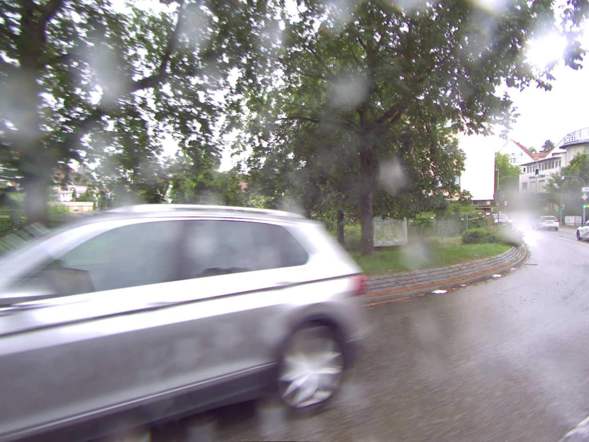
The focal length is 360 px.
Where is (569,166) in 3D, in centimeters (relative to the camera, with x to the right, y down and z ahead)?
(4237, -806, 5806)

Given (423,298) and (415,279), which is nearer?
(423,298)

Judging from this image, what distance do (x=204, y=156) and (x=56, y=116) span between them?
418 cm

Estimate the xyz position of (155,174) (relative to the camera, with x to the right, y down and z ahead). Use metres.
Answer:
(-4.72, -1.54, 12.14)

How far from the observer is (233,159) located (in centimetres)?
1331

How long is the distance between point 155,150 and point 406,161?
9853mm

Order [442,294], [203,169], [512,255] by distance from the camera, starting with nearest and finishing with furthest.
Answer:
1. [442,294]
2. [203,169]
3. [512,255]

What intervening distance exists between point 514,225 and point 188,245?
2278 centimetres

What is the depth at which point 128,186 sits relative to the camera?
1045 centimetres

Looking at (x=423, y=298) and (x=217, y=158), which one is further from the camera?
(x=217, y=158)

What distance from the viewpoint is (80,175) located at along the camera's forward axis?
42.1ft

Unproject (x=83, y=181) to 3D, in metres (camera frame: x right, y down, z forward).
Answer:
(-7.76, -1.40, 13.01)

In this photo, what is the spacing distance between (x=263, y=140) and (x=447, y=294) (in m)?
5.73

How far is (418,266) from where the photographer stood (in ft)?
32.7

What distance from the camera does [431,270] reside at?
10018mm

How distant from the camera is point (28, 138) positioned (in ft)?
21.8

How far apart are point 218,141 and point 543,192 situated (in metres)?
66.8

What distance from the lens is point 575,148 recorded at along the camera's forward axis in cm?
5942

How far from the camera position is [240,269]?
2650 millimetres

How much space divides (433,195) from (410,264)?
4.72m

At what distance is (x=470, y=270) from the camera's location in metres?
11.5

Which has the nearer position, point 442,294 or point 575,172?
point 442,294

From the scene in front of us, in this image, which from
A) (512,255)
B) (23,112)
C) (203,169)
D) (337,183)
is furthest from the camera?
(512,255)
